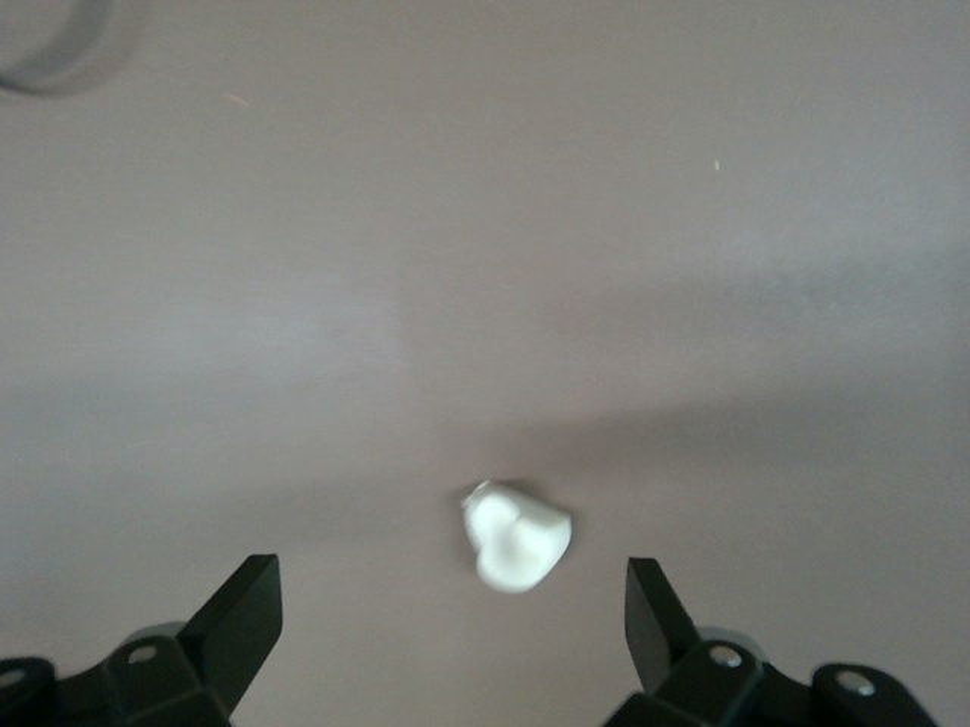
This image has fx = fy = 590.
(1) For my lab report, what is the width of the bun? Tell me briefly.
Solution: 5.7 cm
